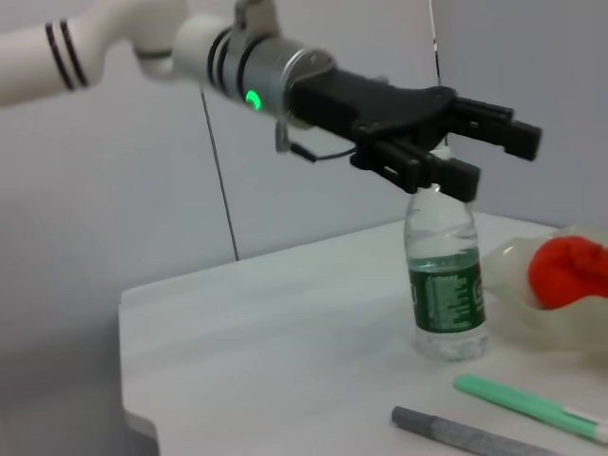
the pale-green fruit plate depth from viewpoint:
22.7 inches
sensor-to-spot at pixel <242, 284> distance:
31.5 inches
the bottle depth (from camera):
18.3 inches
